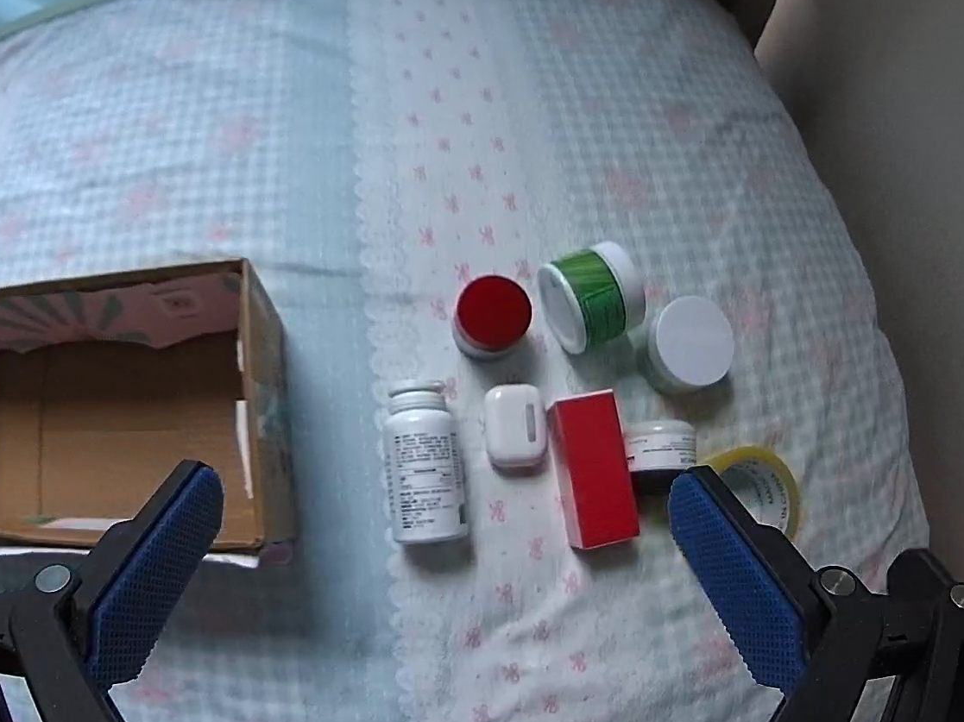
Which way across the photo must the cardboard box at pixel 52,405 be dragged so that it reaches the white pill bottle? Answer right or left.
right

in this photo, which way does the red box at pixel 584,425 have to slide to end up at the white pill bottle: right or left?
left

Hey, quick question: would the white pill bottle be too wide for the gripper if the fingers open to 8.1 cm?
no

